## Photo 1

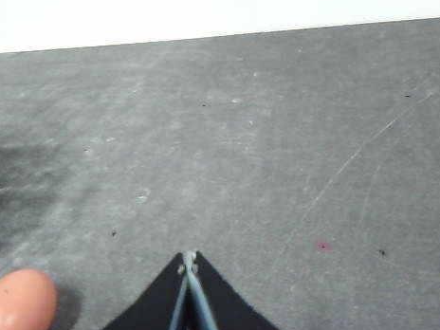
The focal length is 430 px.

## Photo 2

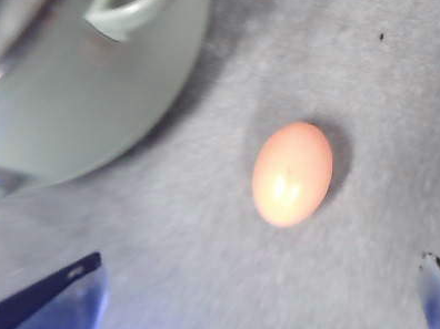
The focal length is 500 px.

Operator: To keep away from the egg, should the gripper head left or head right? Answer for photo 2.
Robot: left
